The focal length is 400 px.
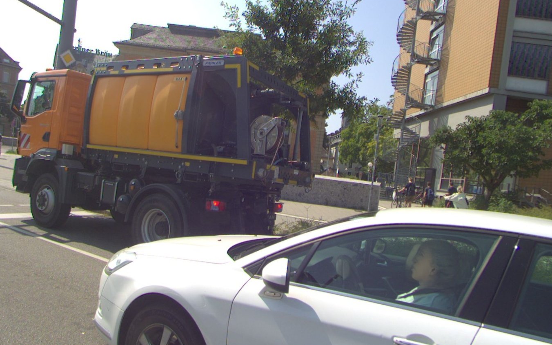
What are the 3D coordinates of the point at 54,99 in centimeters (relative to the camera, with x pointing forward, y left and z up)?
(748, 428, 137)

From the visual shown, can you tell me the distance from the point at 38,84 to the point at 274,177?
5.58 metres

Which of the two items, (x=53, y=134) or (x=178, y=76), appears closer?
(x=178, y=76)

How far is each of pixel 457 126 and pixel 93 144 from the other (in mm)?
28919

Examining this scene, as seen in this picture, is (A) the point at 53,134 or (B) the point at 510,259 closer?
(B) the point at 510,259

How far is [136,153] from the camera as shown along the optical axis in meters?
6.28

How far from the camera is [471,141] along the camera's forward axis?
28141 mm

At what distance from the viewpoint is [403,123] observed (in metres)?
35.0

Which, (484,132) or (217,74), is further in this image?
(484,132)

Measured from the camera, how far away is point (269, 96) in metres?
7.21

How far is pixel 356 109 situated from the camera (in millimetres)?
7755

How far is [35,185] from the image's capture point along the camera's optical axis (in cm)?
758

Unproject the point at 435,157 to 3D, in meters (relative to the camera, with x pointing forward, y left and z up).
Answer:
(33.37, -12.63, 1.12)

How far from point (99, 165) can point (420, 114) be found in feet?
109

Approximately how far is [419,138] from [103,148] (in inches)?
1242

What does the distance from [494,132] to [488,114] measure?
486 centimetres

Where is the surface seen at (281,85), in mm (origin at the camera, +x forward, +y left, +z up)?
(6524, -71, 1338)

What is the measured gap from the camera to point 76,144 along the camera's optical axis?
302 inches

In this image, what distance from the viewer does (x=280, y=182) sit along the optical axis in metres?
6.18

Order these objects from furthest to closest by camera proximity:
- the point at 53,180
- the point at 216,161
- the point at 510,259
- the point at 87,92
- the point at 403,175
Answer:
the point at 403,175 > the point at 87,92 > the point at 53,180 > the point at 216,161 > the point at 510,259

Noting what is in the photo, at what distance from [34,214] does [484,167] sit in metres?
24.1

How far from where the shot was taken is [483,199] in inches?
995

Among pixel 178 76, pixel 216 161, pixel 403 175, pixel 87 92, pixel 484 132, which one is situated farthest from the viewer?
pixel 403 175
